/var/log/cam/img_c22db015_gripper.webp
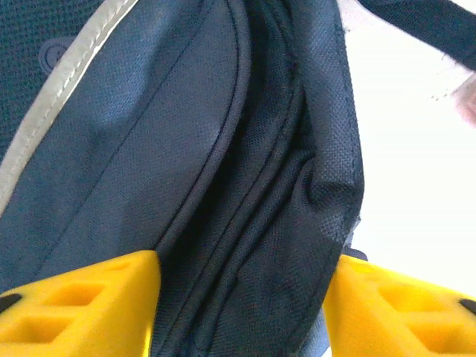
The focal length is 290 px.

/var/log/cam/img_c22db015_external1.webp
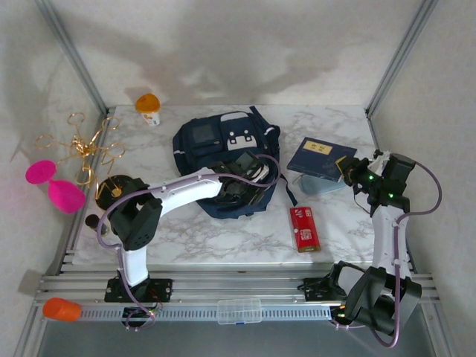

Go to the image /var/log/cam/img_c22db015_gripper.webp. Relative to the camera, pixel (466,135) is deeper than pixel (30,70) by 0.063 m.
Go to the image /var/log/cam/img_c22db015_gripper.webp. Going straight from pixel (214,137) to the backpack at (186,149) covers 0.010 m.
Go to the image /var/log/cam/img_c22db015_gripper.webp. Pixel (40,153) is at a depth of 0.101 m.
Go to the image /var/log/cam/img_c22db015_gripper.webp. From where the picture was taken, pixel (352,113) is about 0.080 m away.
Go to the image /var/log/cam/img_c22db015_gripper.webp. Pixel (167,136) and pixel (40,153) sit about 0.046 m from each other.
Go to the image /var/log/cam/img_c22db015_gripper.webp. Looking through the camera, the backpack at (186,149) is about 0.095 m away.
